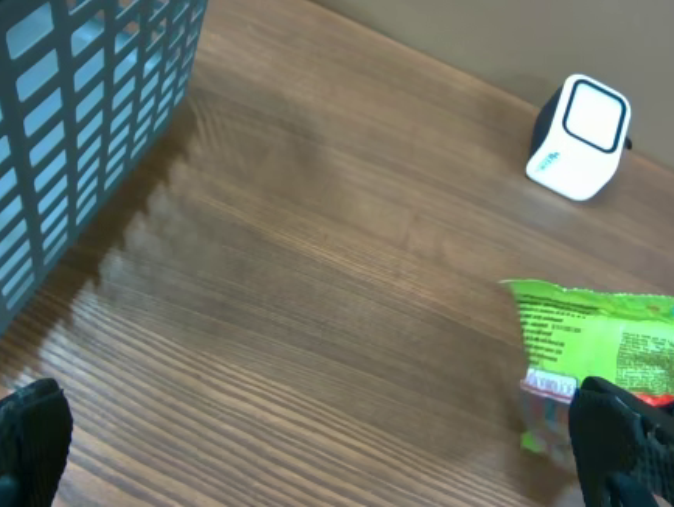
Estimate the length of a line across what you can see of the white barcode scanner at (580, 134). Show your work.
True span ≈ 13.9 cm
Endpoints: (553, 190), (605, 86)
Span in pixels = √((605 − 553)² + (190 − 86)²) = 116 px
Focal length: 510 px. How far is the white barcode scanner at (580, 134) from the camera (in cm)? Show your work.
Depth = focal length × true span ÷ span in pixels = 510 × 13.9 ÷ 116 = 61.1 cm
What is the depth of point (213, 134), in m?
0.51
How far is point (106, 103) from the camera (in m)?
0.29
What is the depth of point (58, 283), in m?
0.38
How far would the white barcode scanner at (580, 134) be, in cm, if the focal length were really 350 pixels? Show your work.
Depth = focal length × true span ÷ span in pixels = 350 × 13.9 ÷ 116 = 41.9 cm
